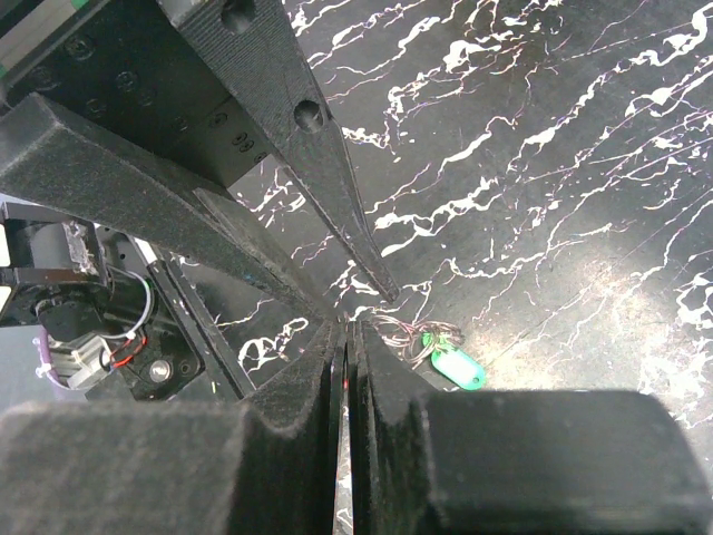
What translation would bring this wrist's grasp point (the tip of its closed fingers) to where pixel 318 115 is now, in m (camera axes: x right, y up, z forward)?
(-0.003, 0.060, -0.029)

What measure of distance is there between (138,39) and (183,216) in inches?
1.73

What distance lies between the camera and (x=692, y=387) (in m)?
0.322

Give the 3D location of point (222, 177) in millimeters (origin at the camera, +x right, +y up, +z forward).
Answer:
(-52, 36, 169)

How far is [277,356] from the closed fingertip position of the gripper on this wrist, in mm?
253

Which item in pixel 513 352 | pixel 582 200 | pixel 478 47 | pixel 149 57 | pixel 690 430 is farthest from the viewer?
pixel 478 47

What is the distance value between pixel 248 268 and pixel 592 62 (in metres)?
0.422

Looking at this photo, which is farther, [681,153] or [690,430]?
[681,153]

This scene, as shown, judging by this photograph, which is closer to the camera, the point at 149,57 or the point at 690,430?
the point at 690,430

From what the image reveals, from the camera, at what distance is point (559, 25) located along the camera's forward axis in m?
0.429

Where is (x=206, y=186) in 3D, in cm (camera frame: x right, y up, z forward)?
(-5.1, 2.9, 14.8)

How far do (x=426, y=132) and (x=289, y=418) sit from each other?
39.5cm

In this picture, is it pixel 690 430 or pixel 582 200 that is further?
pixel 582 200

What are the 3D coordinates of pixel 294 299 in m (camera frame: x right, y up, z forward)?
(-0.022, -0.010, 0.152)

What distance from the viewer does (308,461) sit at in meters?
0.062

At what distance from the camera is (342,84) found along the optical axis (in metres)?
0.456

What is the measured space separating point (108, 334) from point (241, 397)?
13.2cm

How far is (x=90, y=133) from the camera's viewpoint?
9.7 cm

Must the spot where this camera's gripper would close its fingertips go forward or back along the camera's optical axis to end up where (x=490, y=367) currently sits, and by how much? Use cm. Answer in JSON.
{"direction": "forward", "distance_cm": 20.3}

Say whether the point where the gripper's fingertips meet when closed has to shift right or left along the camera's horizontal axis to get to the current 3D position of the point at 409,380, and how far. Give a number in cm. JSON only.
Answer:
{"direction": "right", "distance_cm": 1.9}

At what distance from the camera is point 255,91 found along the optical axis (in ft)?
0.347

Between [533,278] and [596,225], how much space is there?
71mm

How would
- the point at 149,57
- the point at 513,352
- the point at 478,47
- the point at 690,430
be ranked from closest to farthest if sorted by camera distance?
the point at 690,430 < the point at 149,57 < the point at 513,352 < the point at 478,47

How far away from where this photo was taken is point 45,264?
0.965ft

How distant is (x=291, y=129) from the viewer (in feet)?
0.386

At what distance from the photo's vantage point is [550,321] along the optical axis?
0.354m

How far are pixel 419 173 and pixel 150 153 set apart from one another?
12.51 inches
